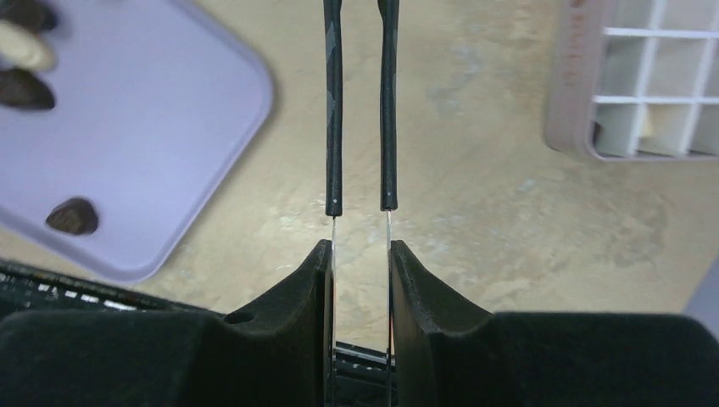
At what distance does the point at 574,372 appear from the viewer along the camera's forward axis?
0.101 feet

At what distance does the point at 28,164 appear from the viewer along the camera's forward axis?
0.910 feet

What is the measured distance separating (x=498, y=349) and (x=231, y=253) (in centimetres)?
31.5

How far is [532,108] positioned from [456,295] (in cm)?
27.9

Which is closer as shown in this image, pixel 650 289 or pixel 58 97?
pixel 58 97

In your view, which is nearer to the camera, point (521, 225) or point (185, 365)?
point (185, 365)

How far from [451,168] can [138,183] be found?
0.850ft

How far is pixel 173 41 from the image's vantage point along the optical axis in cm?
26.6

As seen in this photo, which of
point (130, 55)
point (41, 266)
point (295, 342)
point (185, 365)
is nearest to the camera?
point (185, 365)

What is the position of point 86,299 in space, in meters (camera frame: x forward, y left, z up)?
(0.314, 0.241, -0.078)

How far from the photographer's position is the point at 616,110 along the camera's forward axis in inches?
11.44

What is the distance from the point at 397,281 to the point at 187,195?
0.248m

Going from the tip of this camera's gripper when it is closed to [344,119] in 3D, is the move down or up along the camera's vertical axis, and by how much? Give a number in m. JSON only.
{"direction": "up", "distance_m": 0.088}

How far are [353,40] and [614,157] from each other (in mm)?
220

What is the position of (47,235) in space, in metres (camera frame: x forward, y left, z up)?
(0.293, 0.256, -0.021)

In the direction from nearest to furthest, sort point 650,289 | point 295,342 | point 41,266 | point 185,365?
point 185,365 → point 295,342 → point 41,266 → point 650,289

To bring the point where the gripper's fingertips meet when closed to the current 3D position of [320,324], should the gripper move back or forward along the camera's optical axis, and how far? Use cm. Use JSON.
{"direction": "back", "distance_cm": 5.3}

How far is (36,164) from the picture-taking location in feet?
0.913

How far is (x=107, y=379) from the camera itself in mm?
31

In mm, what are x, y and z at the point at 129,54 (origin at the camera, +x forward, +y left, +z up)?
(265, 172, 113)

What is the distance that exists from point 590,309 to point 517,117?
0.747ft

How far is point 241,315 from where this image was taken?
0.242 feet

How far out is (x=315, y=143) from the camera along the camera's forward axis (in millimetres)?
304

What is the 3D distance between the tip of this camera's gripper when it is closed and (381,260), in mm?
196

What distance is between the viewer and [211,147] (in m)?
0.290

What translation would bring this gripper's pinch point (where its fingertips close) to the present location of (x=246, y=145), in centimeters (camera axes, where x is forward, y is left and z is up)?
(13.5, 9.1, 6.5)
